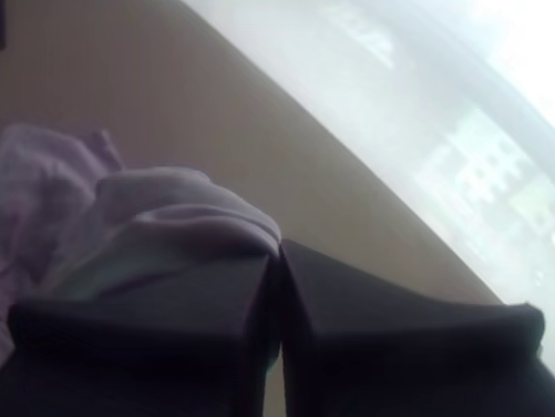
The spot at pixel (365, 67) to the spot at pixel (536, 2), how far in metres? 0.361 m
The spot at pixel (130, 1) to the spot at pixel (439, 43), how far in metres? 0.602 m
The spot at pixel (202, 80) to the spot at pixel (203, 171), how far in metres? 0.185 m
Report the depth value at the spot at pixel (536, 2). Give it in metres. 0.416 m
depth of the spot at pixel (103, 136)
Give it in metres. 0.459 m
